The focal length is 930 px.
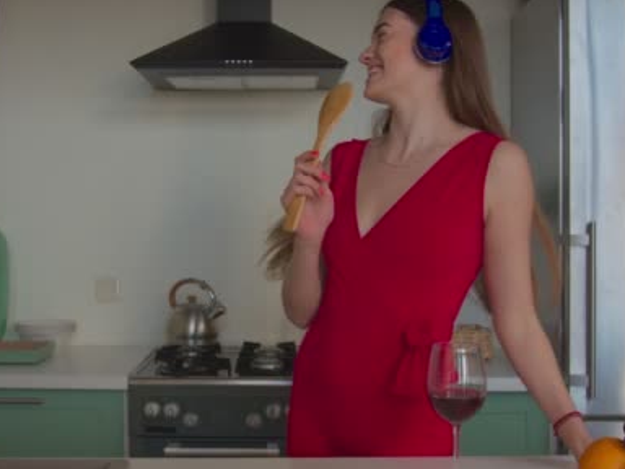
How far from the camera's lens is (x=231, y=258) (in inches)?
124

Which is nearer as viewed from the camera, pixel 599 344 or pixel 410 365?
pixel 410 365

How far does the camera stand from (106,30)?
313cm

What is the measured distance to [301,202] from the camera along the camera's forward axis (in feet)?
4.77

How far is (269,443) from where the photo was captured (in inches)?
101

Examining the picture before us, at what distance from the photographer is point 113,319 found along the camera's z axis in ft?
10.3

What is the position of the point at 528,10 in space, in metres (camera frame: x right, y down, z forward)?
(0.68, -0.70, 2.93)

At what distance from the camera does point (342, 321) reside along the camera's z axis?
5.34 ft

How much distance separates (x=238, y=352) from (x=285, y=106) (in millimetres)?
846

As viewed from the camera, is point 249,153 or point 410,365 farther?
point 249,153

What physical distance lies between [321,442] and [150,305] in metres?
1.62

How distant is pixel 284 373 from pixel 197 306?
47cm

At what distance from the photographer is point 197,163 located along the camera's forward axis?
10.4 ft

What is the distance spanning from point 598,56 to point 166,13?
1422mm

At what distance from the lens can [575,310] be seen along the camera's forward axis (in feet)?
8.43

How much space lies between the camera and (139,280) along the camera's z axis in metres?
3.15

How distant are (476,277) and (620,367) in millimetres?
1103

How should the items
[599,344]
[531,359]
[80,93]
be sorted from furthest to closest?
1. [80,93]
2. [599,344]
3. [531,359]

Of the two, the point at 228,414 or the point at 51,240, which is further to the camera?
the point at 51,240

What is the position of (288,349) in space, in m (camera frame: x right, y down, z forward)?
(-0.07, 0.36, 2.88)

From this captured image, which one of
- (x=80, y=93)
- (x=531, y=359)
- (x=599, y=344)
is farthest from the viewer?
(x=80, y=93)

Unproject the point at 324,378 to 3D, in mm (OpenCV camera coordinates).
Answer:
(22, 256, 1642)

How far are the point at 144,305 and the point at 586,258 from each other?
147cm
